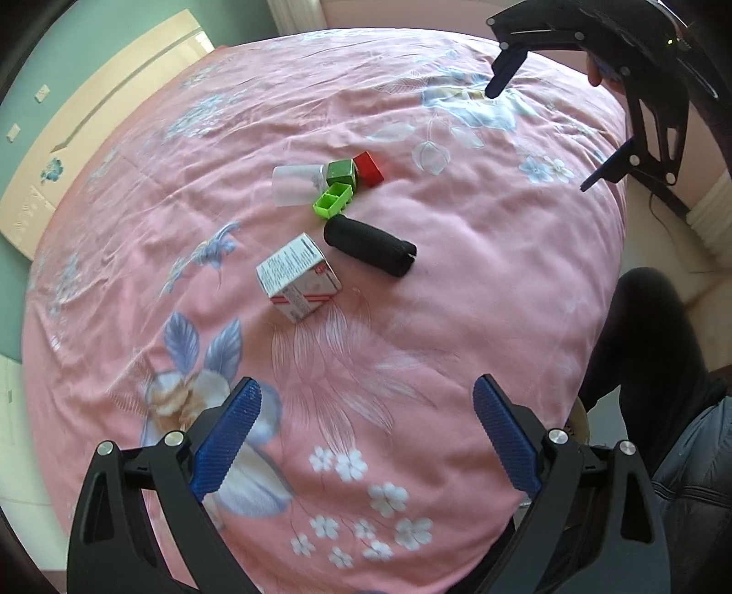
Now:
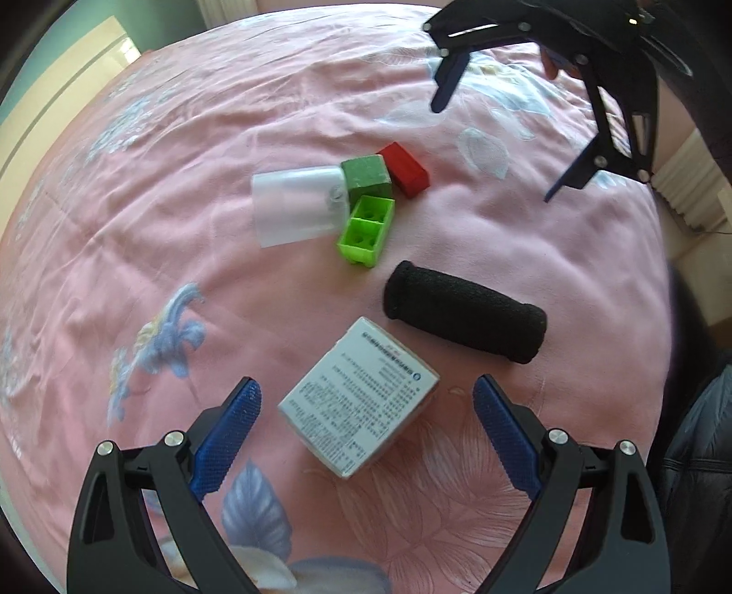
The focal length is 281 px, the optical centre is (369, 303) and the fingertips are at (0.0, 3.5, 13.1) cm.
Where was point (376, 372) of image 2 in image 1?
[300, 254]
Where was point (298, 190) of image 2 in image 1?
[297, 176]
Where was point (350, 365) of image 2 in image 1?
[290, 251]
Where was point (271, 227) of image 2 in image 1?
[282, 196]
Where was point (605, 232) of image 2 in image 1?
[521, 214]
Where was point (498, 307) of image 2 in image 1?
[379, 239]
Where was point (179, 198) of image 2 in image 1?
[236, 176]
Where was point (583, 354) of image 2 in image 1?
[458, 287]
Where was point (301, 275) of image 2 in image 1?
[294, 223]
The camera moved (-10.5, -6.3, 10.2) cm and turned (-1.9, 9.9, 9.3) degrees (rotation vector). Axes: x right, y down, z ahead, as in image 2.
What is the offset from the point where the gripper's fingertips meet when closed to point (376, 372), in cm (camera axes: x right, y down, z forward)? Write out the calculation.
In image 1: (300, 254)
Lens distortion: small
With the camera's turn undone = (300, 254) rotated by (1.9, -9.9, -9.3) degrees = (237, 258)
Disparity in x = 237 - 376 = -139 px
Pixels from centre = 237 - 369 = -132 px
Depth = (focal length · move right - pixels from centre · move ahead) / disparity = (281 · (-10.5) - (-132) · 10.2) / (-139) = (-2950.5 - (-1346.4)) / (-139) = -1604.1 / (-139) = 11.5 cm
Right of the camera = (x - centre x) · depth / focal length = (376 - 369) · 11.5 / 281 = 0.3 cm
Down from the camera = (y - centre y) · depth / focal length = (372 - 303) · 11.5 / 281 = 2.8 cm
Offset = (right, down, depth) - fingertips = (0.3, 2.8, 11.5) - (0.0, 3.5, 13.1) = (0.3, -0.7, -1.6) cm
Would the fingertips close on that exact spot? maybe
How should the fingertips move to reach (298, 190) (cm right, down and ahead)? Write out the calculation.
In image 1: (297, 176)
Lens distortion: too large to triangulate
Depth by eye ≈ 14.9 cm
Right of the camera ≈ -4.0 cm
Down from the camera ≈ -6.5 cm
Offset = (right, down, depth) - fingertips = (-4.0, -6.5, 14.9) - (0.0, 3.5, 13.1) = (-4.0, -10.0, 1.8) cm
Would the fingertips close on that exact spot? no
